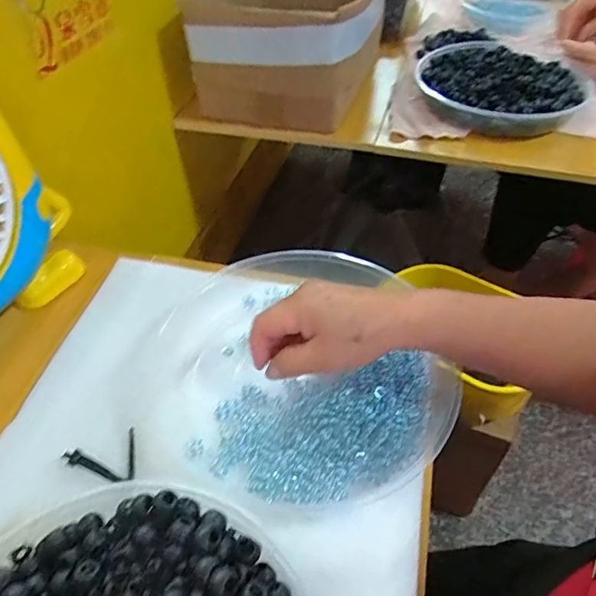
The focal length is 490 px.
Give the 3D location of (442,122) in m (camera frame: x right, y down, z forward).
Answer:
(0.206, -0.250, 0.693)

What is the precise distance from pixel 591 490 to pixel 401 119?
0.78 meters

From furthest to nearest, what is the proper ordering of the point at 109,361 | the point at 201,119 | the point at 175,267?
the point at 201,119
the point at 175,267
the point at 109,361

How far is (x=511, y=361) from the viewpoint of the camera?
338 millimetres

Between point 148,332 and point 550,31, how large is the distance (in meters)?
1.29

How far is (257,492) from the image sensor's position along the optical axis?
33.2 cm

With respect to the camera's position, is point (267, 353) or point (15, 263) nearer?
point (267, 353)

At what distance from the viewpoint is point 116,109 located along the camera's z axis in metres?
0.72

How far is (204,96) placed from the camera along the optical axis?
0.71 meters

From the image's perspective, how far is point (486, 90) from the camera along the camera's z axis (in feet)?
2.51

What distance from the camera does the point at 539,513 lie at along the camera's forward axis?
0.89m

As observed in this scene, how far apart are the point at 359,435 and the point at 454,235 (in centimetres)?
69.2

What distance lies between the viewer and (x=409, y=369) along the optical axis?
0.40 meters

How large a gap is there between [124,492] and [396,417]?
0.20m

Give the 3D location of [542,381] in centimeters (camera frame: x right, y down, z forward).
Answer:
(17.3, 5.9, 34.4)

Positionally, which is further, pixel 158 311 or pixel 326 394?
pixel 158 311

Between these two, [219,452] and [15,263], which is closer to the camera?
[219,452]

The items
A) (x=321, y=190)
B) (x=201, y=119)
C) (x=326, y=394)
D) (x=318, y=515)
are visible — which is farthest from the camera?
(x=321, y=190)

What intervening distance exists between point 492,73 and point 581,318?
583mm

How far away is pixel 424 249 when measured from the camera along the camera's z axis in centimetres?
100.5

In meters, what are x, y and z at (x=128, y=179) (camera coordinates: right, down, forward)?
(-0.274, -0.191, 0.786)

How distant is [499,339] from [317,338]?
0.411ft

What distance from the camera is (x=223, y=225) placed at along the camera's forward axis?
1.20 metres
